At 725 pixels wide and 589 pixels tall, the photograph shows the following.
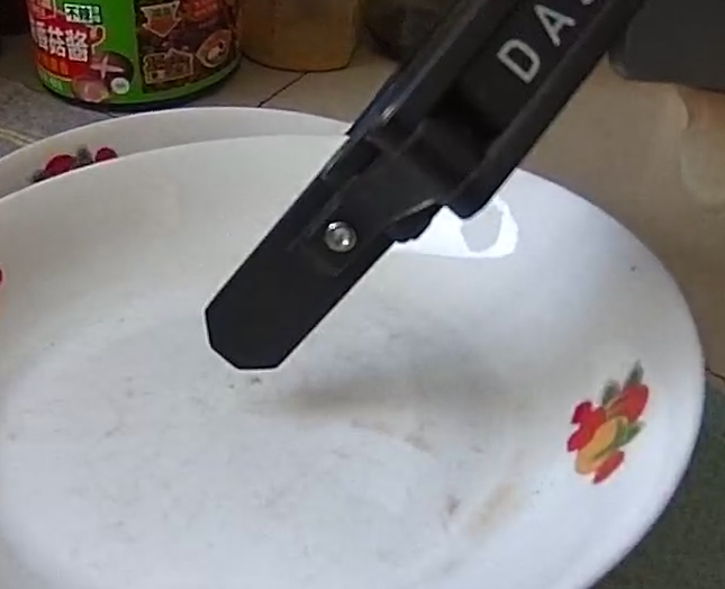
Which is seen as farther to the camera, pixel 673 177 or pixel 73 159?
pixel 673 177

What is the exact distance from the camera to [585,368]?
165mm

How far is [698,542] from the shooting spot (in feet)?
0.69

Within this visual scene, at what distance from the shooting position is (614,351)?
0.523 feet

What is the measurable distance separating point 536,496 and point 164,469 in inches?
2.82

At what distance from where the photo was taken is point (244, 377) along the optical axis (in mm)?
181

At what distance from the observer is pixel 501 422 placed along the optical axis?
173 mm

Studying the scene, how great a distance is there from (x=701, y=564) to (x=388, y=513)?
0.10m

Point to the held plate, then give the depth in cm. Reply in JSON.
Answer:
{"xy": [207, 460], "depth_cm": 16.2}

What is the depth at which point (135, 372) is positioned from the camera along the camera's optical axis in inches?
7.06

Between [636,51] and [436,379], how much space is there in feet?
0.28

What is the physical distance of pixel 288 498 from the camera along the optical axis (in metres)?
0.16

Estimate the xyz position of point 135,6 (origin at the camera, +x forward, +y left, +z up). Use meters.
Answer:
(0.313, 0.086, 0.117)

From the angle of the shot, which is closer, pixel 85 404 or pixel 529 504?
pixel 529 504

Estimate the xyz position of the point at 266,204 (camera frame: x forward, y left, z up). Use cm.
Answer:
(22.1, 2.5, 2.4)

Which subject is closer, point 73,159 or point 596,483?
point 596,483

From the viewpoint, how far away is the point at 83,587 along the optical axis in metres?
0.13

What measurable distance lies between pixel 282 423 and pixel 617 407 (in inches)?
2.67
